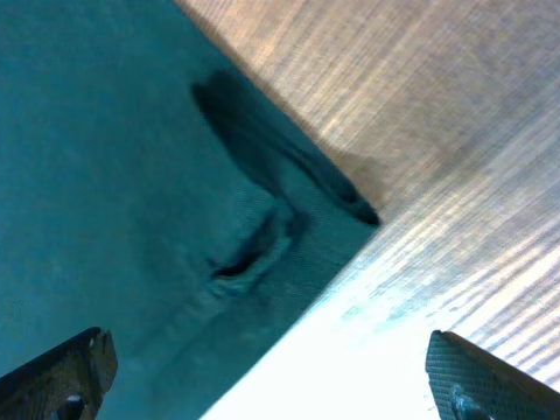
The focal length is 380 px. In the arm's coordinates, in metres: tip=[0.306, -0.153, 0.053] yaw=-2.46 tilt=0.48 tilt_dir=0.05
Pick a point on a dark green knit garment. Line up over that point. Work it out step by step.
Dark green knit garment: pixel (127, 204)
Where the gripper would land: (333, 271)
Offset right in the image ≈ -0.108 m
Offset up in the image ≈ 0.021 m
Image right, in the arm's axes = (cos(yaw), sin(yaw)) = (cos(-2.46), sin(-2.46)) = (-0.777, -0.630)
Image up, in the arm's axes = (-sin(yaw), cos(yaw)) = (0.630, -0.777)
Move = offset right × image right + offset up × image up = -0.108 × (-0.777, -0.630) + 0.021 × (0.630, -0.777) = (0.097, 0.052) m
New position = tip + move = (0.306, -0.153) + (0.097, 0.052) = (0.403, -0.101) m
Distance to move = √(0.097² + 0.052²) = 0.110 m
Lined up before the move (within 0.02 m)? 0.110 ≥ 0.02, so no
